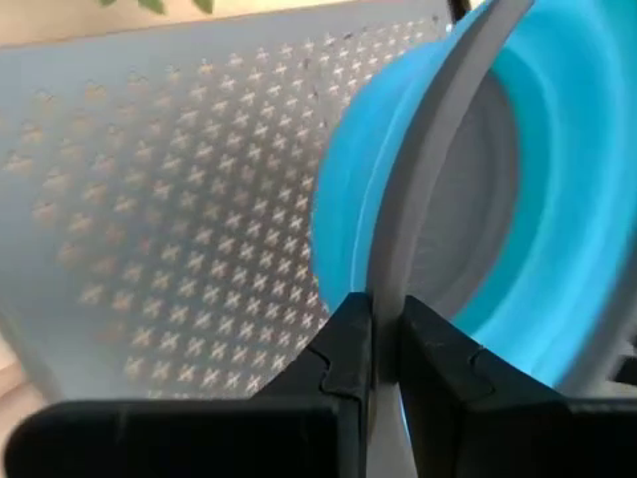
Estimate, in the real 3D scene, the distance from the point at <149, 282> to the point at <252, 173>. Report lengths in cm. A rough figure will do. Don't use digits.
Seven centimetres

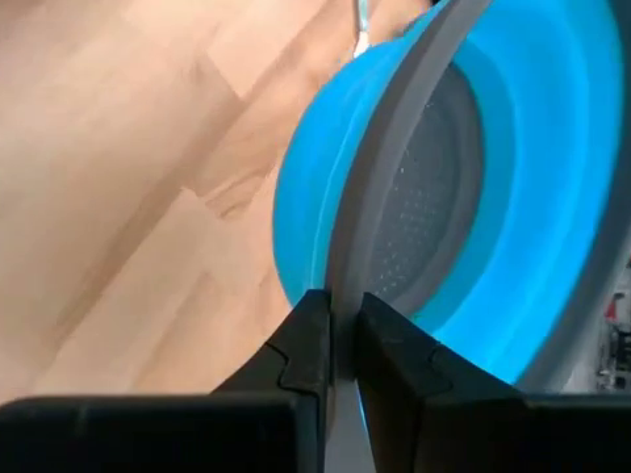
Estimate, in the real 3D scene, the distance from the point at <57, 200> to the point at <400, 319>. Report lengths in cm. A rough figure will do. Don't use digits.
Twenty centimetres

